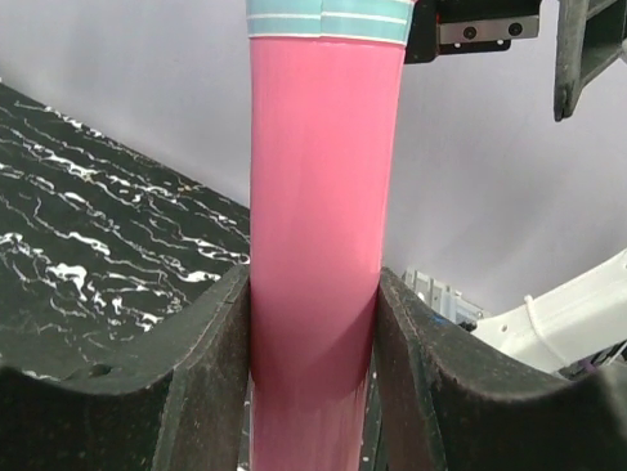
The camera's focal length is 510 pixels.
Locate the smooth pink shaft and estimate the distance from the camera (centimetres). Answer: (318, 198), 10.8 centimetres
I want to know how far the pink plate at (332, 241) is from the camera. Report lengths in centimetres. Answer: I can't see the pink plate here.
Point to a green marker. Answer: I don't see any green marker in this image.
What depth does the camera see the spot at pixel (95, 46) at? Report lengths in centimetres. Answer: Roughly 72.9 centimetres.
